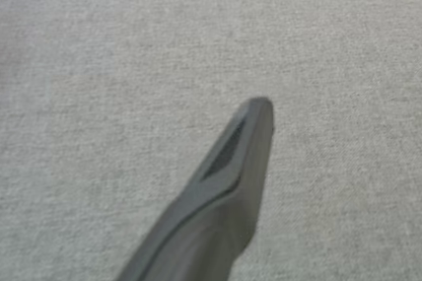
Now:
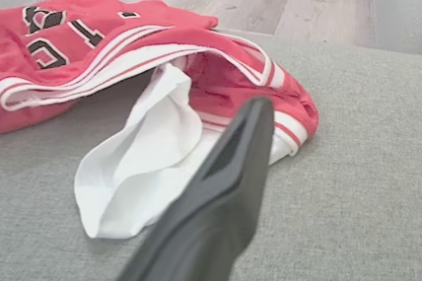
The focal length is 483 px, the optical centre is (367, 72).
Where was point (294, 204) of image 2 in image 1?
out of view
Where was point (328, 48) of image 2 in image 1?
out of view
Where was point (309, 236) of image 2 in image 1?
out of view
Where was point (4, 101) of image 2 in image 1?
out of view
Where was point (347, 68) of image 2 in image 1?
out of view
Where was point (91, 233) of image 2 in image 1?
out of view
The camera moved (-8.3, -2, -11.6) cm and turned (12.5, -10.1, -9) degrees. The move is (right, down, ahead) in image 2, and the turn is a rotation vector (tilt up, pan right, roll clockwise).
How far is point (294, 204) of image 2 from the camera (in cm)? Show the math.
Match in image 1: out of view, so can't triangulate
Depth ≈ 27.2 cm
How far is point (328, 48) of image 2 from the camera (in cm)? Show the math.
Match in image 1: out of view, so can't triangulate
Depth ≈ 47.3 cm
